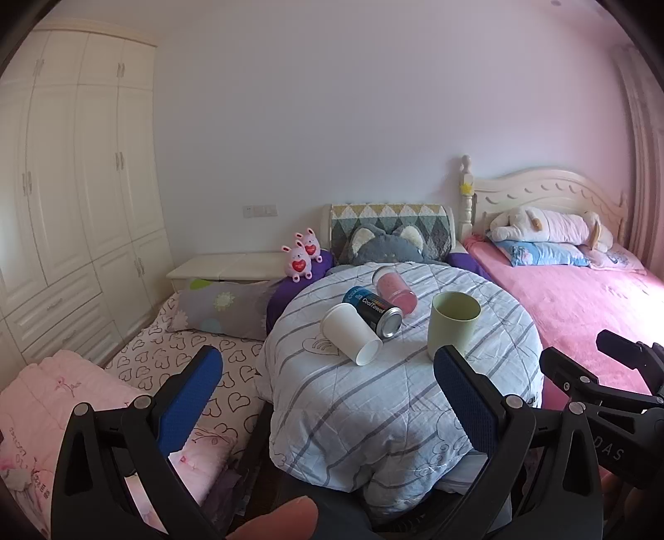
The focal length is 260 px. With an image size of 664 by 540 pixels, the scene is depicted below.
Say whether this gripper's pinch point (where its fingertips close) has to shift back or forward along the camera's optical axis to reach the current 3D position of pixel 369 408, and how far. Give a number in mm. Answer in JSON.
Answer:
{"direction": "forward", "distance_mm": 181}

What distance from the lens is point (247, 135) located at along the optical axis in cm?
147.4

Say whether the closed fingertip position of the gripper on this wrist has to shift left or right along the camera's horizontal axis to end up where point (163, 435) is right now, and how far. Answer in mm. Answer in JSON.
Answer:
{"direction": "left", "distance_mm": 53}

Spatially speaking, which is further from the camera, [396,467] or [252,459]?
[252,459]

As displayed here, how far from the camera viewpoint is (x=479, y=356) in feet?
1.185

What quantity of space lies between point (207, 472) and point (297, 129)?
1706 mm

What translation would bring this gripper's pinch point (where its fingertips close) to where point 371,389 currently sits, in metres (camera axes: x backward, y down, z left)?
(-0.207, 0.132, -0.065)

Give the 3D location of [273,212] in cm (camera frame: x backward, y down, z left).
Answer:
(-165.0, -40.5, 34.8)

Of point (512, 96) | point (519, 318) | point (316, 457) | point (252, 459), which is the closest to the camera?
point (316, 457)

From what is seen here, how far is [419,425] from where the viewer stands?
27.8cm

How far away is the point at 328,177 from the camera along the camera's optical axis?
58.69 inches

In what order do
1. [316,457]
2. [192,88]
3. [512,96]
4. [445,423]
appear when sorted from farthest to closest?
[192,88] > [512,96] > [316,457] > [445,423]

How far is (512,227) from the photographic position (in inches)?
44.20

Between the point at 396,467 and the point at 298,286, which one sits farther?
the point at 298,286

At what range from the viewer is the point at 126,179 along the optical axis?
139.1 cm

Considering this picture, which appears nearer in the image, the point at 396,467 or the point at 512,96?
the point at 396,467

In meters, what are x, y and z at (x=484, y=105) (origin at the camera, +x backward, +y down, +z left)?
(-1.085, -1.027, -0.974)

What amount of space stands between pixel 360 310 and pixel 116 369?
1277mm

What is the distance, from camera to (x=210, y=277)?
1.474m

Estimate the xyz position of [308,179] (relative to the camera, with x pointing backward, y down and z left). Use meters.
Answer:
(-1.519, -0.588, 0.106)

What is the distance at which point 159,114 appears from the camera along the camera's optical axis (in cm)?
148.3

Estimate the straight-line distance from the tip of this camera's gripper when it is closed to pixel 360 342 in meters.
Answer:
0.256

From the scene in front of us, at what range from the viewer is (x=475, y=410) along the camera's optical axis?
0.070 meters

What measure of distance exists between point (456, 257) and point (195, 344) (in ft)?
4.508

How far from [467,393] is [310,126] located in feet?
5.315

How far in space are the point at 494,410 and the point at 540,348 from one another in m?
0.483

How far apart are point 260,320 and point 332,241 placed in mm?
571
